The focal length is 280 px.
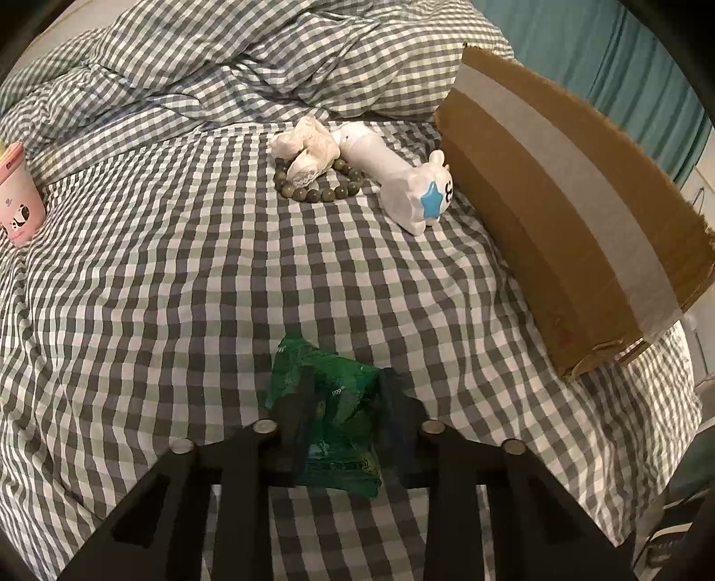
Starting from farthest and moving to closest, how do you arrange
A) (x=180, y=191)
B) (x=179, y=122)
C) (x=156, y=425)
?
(x=179, y=122), (x=180, y=191), (x=156, y=425)

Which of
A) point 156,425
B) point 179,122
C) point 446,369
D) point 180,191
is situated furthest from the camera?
point 179,122

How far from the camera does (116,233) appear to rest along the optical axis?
0.171 metres

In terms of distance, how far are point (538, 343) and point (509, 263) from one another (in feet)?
0.226

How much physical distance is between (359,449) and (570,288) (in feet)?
0.507

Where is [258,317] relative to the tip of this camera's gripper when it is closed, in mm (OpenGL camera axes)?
(-49, 28, -20)

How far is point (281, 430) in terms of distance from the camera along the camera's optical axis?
6.9 cm

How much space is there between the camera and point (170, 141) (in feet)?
0.849

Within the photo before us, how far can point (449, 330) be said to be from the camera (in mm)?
159

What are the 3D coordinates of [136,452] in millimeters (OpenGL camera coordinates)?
(-106, -74, -94)

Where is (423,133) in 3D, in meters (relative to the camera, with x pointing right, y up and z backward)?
(0.097, 0.218, -0.291)

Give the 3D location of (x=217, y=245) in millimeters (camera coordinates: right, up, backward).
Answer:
(-90, 42, -175)

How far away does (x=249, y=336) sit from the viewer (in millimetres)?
143

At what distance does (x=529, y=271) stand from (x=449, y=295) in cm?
6.9

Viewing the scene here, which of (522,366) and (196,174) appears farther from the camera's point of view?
(196,174)

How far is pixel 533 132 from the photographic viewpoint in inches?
5.02

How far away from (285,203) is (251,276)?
81 millimetres

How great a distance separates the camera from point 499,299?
0.179m

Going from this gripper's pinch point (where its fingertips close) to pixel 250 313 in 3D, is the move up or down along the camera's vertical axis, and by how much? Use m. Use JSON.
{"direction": "up", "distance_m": 0.031}

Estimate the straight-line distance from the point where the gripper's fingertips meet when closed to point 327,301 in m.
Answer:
0.049

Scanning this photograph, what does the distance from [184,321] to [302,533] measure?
130mm

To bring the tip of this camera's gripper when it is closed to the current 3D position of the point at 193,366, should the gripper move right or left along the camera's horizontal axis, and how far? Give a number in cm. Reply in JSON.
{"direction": "left", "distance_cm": 8.1}

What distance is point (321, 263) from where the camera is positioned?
0.580 feet

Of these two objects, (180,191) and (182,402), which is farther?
(180,191)

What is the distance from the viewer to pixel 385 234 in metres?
0.200

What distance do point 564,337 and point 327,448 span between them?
6.42 inches
